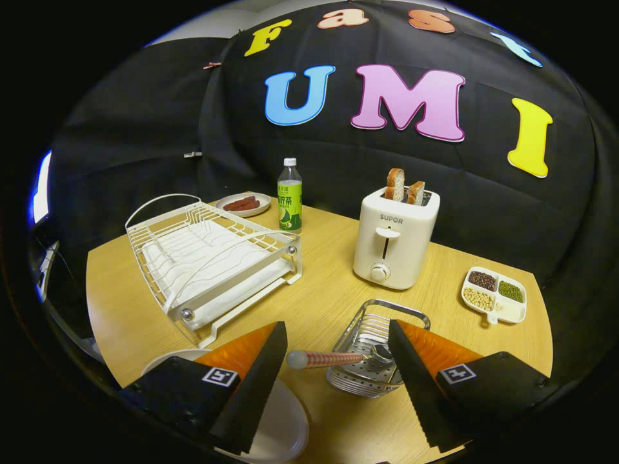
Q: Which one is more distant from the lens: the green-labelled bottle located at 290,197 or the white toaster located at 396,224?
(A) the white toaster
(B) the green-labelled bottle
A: B
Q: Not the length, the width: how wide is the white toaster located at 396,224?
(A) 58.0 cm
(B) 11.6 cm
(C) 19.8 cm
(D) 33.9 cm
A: B
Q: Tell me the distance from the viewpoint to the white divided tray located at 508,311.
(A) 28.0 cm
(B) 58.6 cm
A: A
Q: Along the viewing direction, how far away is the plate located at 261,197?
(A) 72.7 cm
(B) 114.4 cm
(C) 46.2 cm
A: A
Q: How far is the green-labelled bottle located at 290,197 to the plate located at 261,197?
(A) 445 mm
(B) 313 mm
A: B
